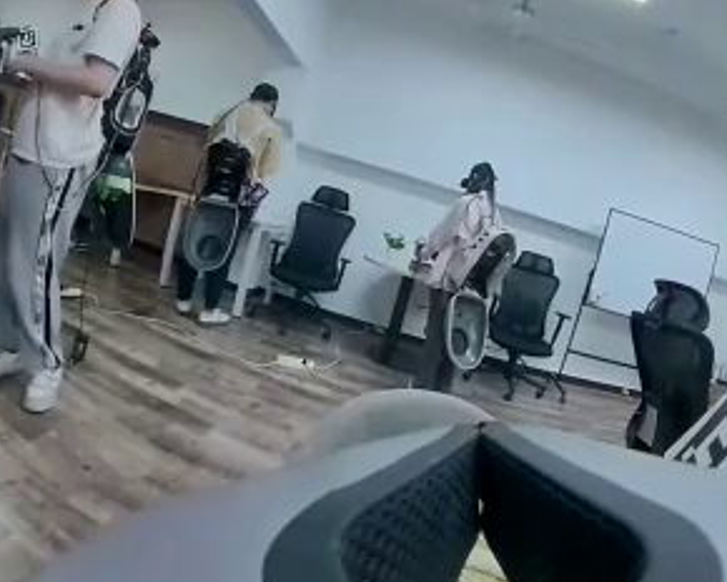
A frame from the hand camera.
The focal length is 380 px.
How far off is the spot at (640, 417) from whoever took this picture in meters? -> 1.20 m.
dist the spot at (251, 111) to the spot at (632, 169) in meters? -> 3.00 m.
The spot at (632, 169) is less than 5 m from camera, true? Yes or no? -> Yes.
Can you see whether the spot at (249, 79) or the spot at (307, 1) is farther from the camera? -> The spot at (249, 79).
